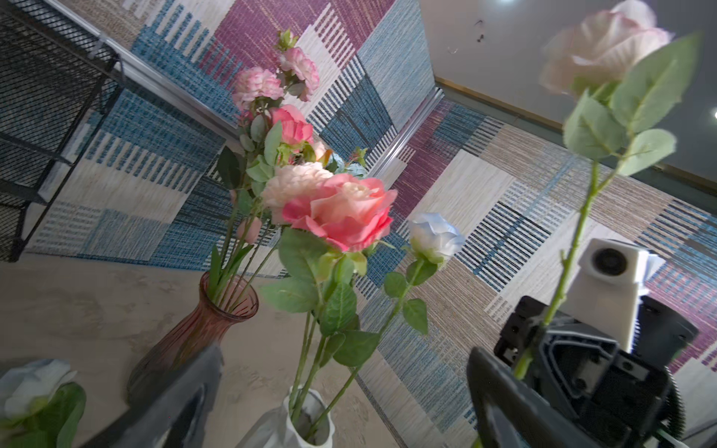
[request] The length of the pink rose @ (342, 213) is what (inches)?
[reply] Roughly 3.3 inches at its longest.
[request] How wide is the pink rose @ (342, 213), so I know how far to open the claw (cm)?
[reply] It's about 5.4 centimetres across.
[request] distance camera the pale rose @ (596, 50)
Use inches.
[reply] 7.1 inches.
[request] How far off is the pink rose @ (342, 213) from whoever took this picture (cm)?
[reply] Its depth is about 16.9 centimetres.
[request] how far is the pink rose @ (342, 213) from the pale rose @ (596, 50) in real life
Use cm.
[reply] About 21.3 centimetres apart.
